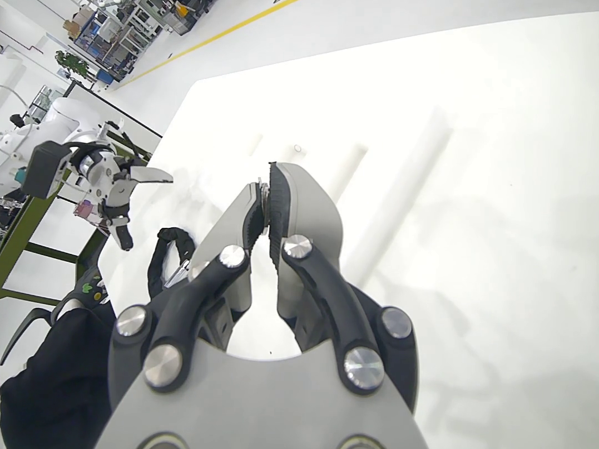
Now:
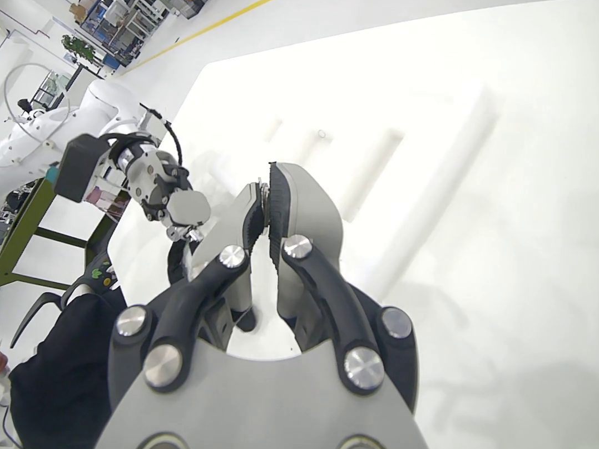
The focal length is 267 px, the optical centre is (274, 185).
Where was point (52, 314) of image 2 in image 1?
[42, 330]
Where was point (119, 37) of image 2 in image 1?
[113, 53]
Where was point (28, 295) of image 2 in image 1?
[18, 311]
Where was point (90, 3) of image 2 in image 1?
[84, 19]
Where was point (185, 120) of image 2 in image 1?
[175, 133]
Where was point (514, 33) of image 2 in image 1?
[468, 53]
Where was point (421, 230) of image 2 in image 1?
[385, 235]
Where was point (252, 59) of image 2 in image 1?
[238, 77]
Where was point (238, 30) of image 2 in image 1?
[229, 46]
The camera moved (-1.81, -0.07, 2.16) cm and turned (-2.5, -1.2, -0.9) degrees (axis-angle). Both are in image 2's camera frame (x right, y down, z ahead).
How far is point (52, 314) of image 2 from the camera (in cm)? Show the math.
Same point in image 1: (42, 330)
Lens distortion: too large to triangulate
Depth ≈ 249.7 cm
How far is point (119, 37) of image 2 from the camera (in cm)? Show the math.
Same point in image 1: (113, 53)
Lens distortion: small
With the camera's turn undone = (113, 53) rotated by (2.5, 1.2, 0.9) degrees = (119, 37)
Parallax in x = 119 - 119 = 0 px, too small to triangulate
Depth ≈ 506.3 cm
